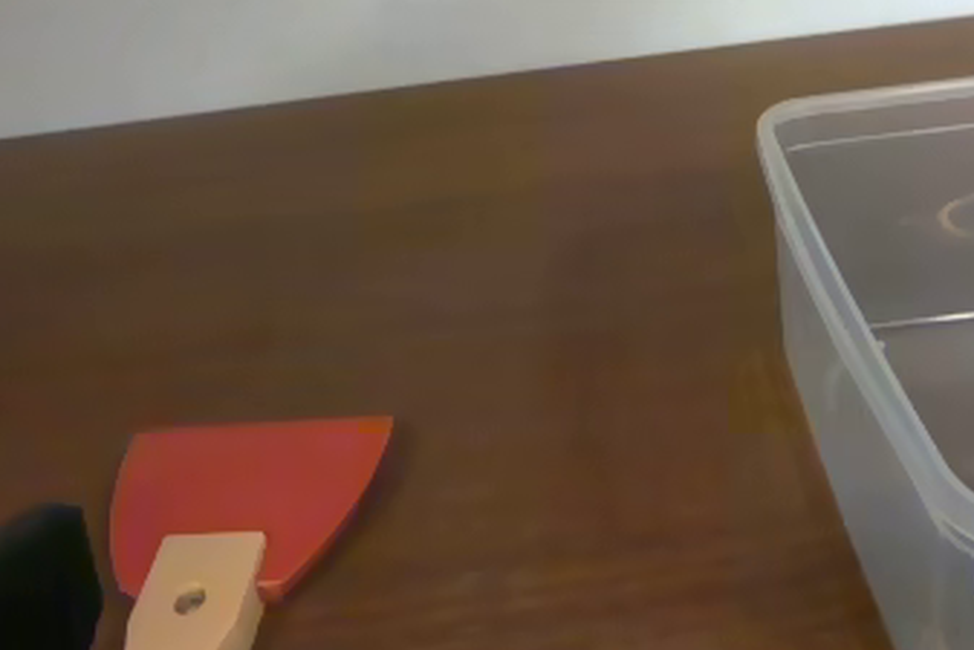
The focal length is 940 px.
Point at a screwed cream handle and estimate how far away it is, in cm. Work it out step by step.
Pixel: (200, 608)
Edge pixels: (128, 621), (250, 646)
Size in the image = √((250 - 128)² + (646 - 621)²) = 125 px
Physical size ≈ 3.6 cm
Depth = focal length × physical size / size in the image = 940 × 3.6 / 125 = 27.1 cm
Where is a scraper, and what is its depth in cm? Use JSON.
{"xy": [238, 492], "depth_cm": 31.2}
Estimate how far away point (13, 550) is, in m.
0.082
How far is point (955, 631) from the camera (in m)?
0.209
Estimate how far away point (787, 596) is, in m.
0.274
